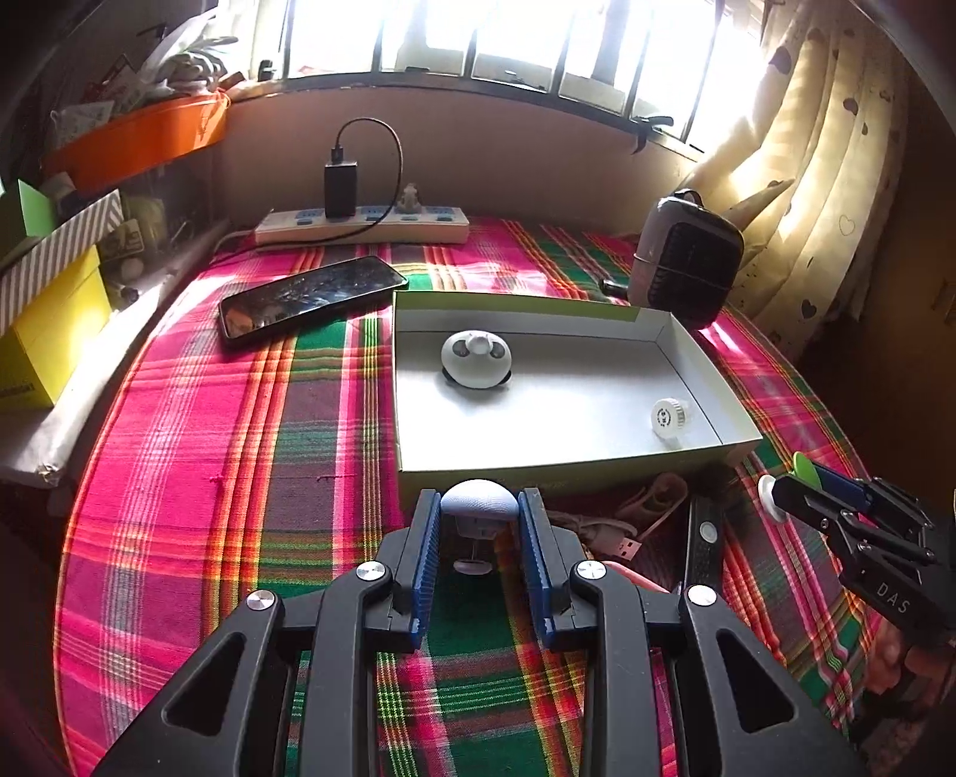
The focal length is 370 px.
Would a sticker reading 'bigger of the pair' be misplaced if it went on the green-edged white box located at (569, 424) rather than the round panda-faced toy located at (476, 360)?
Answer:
No.
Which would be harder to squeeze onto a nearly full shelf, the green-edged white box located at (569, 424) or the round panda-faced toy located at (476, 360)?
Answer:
The green-edged white box.
